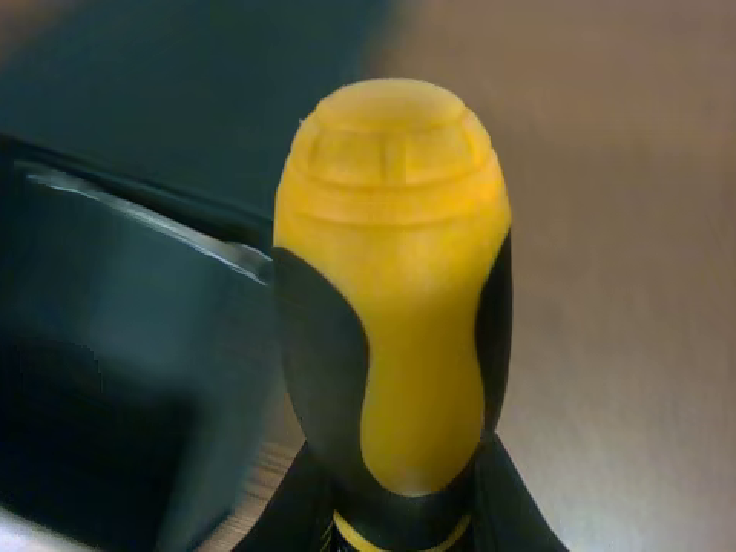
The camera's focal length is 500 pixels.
Tell me the distance between the point at <477, 483> and the yellow-and-black screwdriver handle @ <393, 292>. Answer in cm.
3.2

For this image, determine the depth of the yellow-and-black screwdriver handle @ <393, 292>. Answer in cm.
6.3

what's the real distance the point at <522, 293> to the point at <552, 497>
Answer in cm.
12.4

By what amount is the point at <552, 497> deeper than the point at <341, 512> in cm?
21.2

Taking depth into account, what's the distance between the point at <341, 512> and the point at <316, 529> in cm?
1.6

Would you say the point at <477, 483> lies more than 5 cm from where the camera is?
yes

Between the point at <272, 460> and the point at <316, 529>, which is nearer the lens?
point at <316, 529>

Which is farther from the spot the photo was taken from, the point at <23, 28> or the point at <522, 293>?
point at <23, 28>

